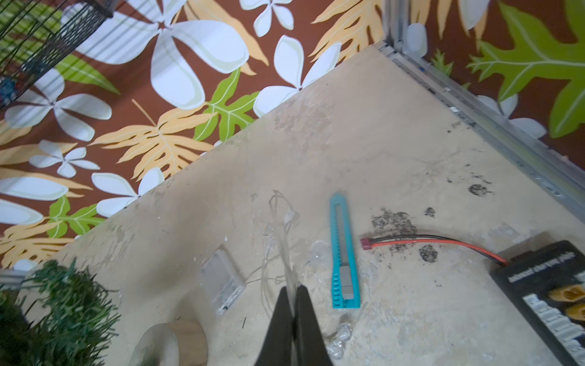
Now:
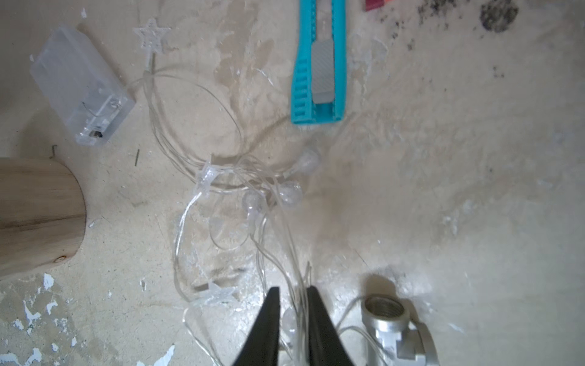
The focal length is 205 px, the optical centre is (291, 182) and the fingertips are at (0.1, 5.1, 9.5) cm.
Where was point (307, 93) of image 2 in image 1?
[339, 289]
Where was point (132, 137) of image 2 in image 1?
[243, 309]
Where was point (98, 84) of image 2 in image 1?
[232, 281]
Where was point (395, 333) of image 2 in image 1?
out of view
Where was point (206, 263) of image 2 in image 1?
out of view
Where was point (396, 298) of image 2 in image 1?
out of view
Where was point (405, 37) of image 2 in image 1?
[386, 262]
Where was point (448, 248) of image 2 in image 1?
out of view
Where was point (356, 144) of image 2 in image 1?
[370, 322]
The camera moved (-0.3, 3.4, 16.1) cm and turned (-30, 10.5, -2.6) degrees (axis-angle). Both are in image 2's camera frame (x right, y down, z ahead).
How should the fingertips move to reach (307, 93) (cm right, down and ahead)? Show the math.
In image 1: (339, 289)
Lens distortion: small, but non-square pixels can throw off triangulation
Estimated depth ≈ 12.6 cm
Right of the camera ≈ 1.0 cm
Down from the camera ≈ -5.1 cm
Offset = (right, down, depth) - fingertips = (1.0, -5.1, 12.6) - (0.1, 5.1, 9.5) = (0.9, -10.2, 3.1) cm
Between the fingers? no
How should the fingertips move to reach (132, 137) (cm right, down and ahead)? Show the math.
In image 1: (243, 309)
Lens distortion: small
Without the rotation = (243, 309) rotated by (30, -10.5, 2.6) degrees = (208, 189)
Parallax in x = 208 - 132 = 76 px
Pixels from centre = 208 - 291 = -83 px
Depth = (focal length · move right - pixels from centre · move ahead) / parallax = (205 · (-0.3) - (-83) · 16.1) / 76 = (-61.5 - (-1336.3)) / 76 = 1274.8 / 76 = 16.8 cm
Right of the camera ≈ -13.0 cm
Down from the camera ≈ -3.4 cm
Offset = (right, down, depth) - fingertips = (-13.0, -3.4, 16.8) - (0.1, 5.1, 9.5) = (-13.1, -8.5, 7.3) cm
Between the fingers? no
